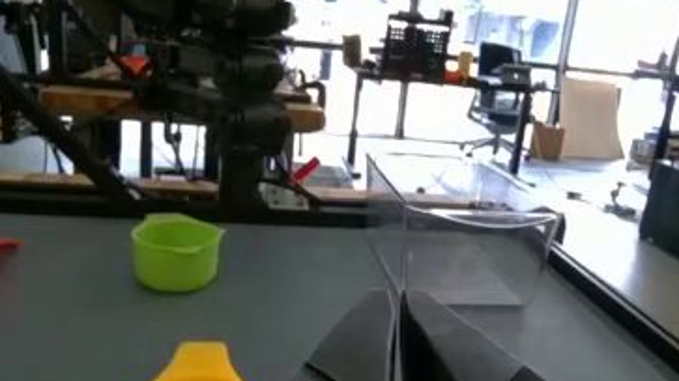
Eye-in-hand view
I'd like the distance from the camera to the spot at (285, 340).
[1] 0.84 metres
[2] 0.48 metres
2

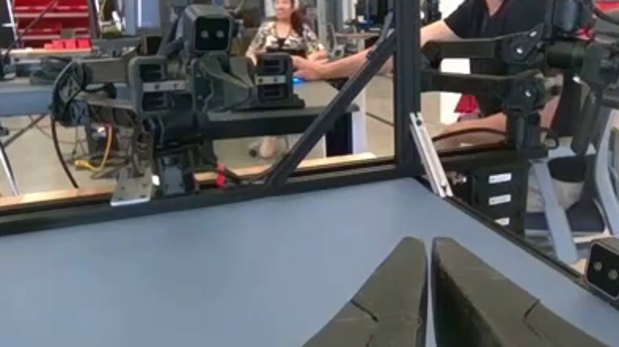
I'd like the distance from the camera to the spot at (277, 186).
[1] 0.08 metres
[2] 0.77 metres
[3] 0.18 metres
[4] 0.37 metres
2

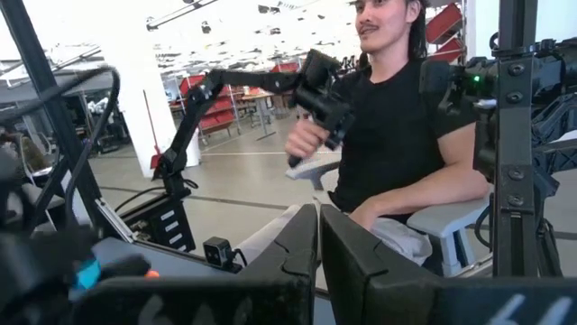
I'd like the distance from the camera to the spot at (265, 107).
[1] 49.85 metres
[2] 10.88 metres
[3] 5.08 metres
[4] 23.29 metres
3

